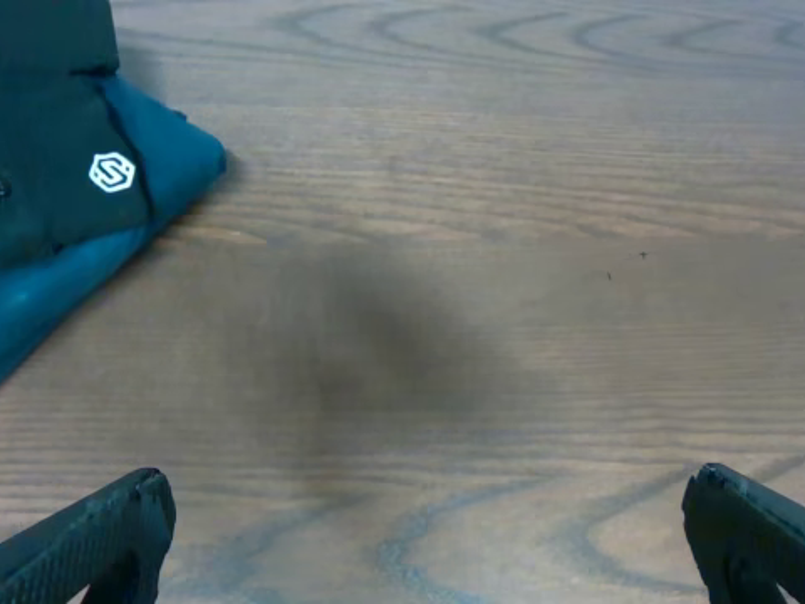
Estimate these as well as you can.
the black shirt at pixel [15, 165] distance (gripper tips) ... 31 cm.
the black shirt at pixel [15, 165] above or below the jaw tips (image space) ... Above.
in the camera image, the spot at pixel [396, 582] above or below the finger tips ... Below.
